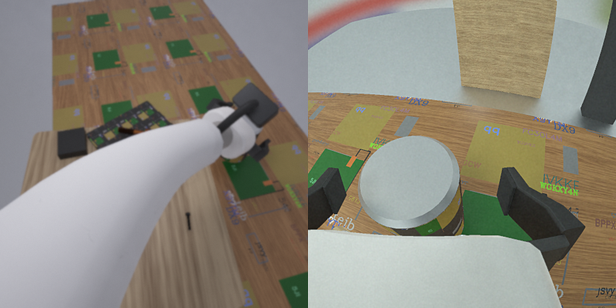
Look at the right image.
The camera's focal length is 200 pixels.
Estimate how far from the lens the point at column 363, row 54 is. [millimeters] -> 2138 mm
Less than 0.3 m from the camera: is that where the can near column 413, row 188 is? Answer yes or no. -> yes
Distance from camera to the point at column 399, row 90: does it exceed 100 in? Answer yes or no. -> no
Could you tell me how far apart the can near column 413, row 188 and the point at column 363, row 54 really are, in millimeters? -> 2734 mm
